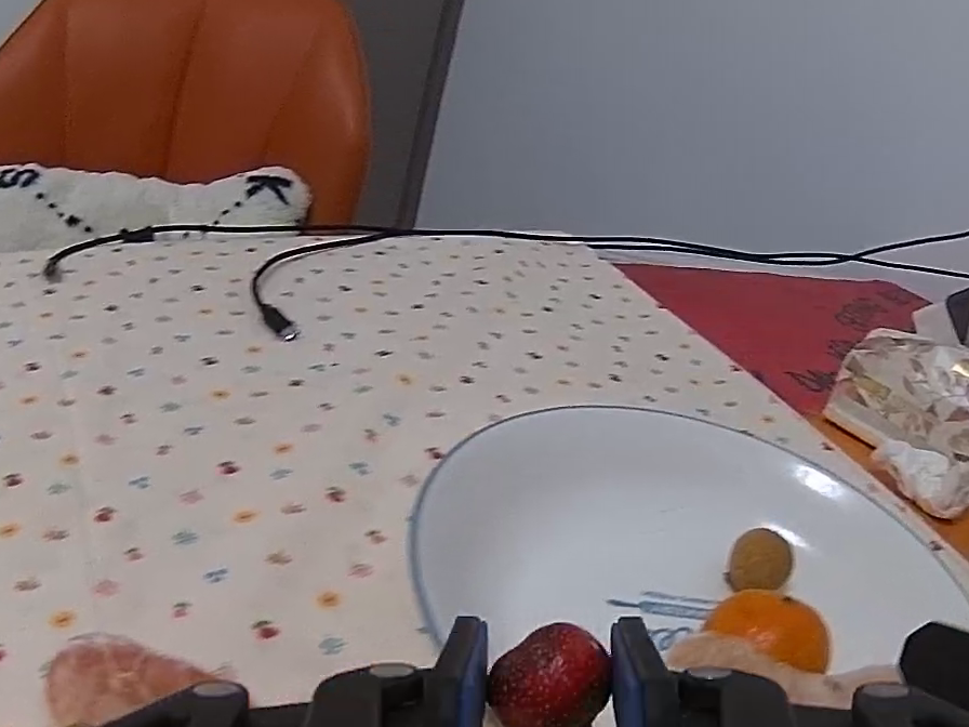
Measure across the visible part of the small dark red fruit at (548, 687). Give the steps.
Real size ≈ 2.2 cm
Edge pixels: (503, 723), (601, 647)
Size in the image = √((601 − 503)² + (723 − 647)²) = 124 px
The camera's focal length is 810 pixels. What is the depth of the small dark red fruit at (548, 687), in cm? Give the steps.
Depth = focal length × real size ÷ size in the image = 810 × 2.2 ÷ 124 = 14.4 cm
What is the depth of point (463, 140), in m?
1.68
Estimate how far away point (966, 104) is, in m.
0.80
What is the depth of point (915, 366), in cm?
44.1
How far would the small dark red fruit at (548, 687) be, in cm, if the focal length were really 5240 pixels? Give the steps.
Depth = focal length × real size ÷ size in the image = 5240 × 2.2 ÷ 124 = 93.0 cm
